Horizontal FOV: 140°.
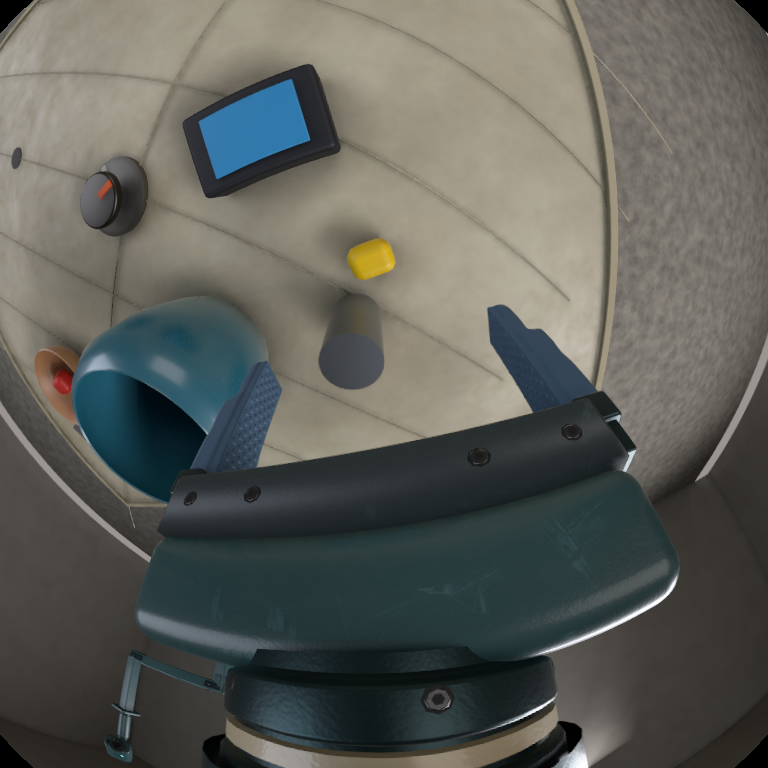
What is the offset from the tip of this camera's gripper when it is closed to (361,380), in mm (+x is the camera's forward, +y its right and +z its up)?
(122, -17, -14)

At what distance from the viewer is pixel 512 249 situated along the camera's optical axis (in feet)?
0.979

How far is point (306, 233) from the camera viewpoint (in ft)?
0.943

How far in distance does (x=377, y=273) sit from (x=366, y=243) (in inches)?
1.24

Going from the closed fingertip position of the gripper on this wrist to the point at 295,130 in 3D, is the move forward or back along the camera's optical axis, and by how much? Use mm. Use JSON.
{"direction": "forward", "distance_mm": 38}

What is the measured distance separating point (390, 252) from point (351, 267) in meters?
0.040

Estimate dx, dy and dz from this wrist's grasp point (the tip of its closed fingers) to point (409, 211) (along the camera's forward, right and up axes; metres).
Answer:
(0.127, 0.028, 0.155)

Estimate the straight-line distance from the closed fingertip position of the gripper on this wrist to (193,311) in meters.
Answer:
0.194

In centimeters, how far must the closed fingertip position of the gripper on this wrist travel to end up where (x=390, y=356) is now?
22.6

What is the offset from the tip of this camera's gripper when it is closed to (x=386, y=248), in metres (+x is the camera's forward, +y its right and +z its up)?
(0.122, 0.005, 0.110)

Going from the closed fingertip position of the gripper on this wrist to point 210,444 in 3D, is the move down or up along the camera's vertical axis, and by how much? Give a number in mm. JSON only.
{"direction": "down", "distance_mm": 39}

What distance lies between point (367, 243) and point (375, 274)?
3.1cm

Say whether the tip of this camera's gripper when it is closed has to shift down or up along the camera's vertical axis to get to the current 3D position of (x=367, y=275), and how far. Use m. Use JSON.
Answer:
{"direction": "up", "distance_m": 0.087}

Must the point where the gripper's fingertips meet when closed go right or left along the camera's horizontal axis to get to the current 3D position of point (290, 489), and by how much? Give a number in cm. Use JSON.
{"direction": "left", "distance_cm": 1.7}

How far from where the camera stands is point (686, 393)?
55.65 inches

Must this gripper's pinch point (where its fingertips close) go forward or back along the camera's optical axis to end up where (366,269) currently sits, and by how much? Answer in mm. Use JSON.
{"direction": "forward", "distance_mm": 130}

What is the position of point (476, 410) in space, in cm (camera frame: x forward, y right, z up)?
(43.2, 13.2, -3.8)

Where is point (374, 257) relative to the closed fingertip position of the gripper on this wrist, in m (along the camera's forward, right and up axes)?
(0.123, -0.006, 0.101)

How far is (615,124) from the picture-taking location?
2.090ft

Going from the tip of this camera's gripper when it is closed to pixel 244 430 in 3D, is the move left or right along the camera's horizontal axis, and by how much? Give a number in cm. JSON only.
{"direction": "left", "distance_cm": 5.3}
